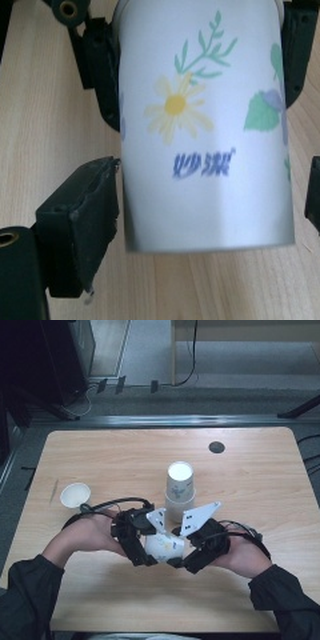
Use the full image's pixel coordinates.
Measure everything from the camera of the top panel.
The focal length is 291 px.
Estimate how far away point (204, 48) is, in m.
0.074
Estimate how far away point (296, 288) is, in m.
0.160
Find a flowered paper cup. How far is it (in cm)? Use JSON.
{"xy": [207, 125], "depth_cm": 8.5}
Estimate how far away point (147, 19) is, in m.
0.092
